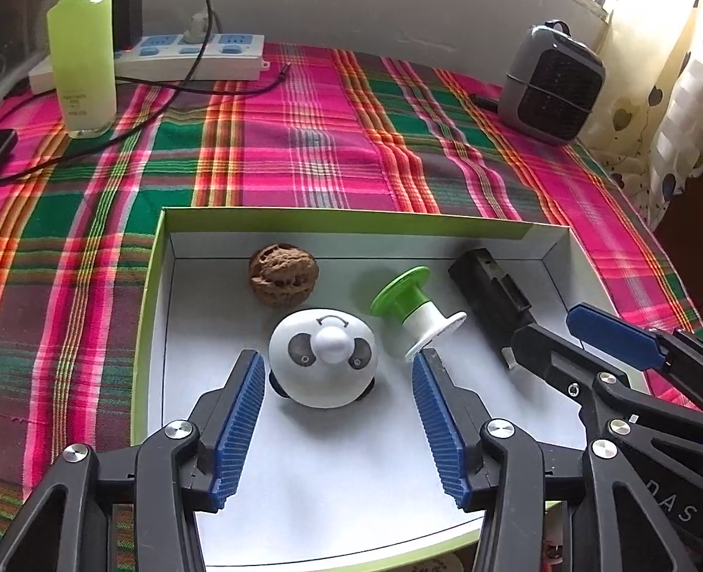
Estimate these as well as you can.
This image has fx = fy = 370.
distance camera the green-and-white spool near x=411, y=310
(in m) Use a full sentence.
The green-and-white spool near x=411, y=310 is at a depth of 0.156 m.
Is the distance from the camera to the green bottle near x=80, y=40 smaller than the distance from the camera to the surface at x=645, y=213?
yes
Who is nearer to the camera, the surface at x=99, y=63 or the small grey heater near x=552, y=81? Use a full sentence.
Of the surface at x=99, y=63 and the small grey heater near x=552, y=81, the camera is closer to the surface at x=99, y=63.
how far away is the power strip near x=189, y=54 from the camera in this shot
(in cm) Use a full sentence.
In camera coordinates, the power strip near x=189, y=54 has a depth of 25.8 cm.
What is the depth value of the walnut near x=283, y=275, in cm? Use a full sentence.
The distance from the camera to the walnut near x=283, y=275 is 15.0 cm.
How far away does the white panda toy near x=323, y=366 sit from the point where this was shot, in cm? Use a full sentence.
Seen from the camera, the white panda toy near x=323, y=366 lies at a depth of 13.9 cm.
